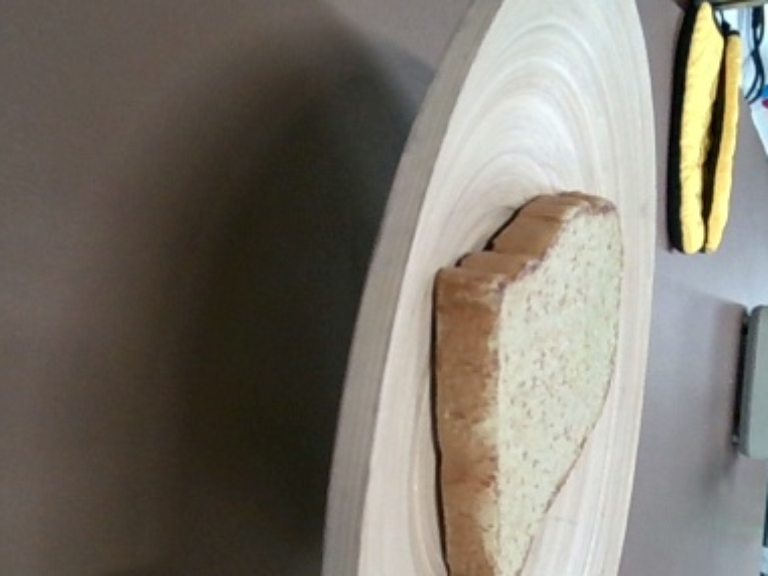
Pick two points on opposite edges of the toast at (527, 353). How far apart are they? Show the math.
Physical size ≈ 12.1 cm
Edges: (527, 202), (527, 558)
Apparent size = 558 − 202 = 356 px
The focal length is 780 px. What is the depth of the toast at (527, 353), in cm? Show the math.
Distance from the camera = focal length × physical size ÷ apparent size = 780 × 12.1 ÷ 356 = 26.5 cm
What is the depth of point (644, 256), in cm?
38.2
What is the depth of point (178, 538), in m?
0.220
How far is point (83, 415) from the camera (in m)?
0.191
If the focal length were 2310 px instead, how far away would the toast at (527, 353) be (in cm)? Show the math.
Distance from the camera = focal length × physical size ÷ apparent size = 2310 × 12.1 ÷ 356 = 78.5 cm
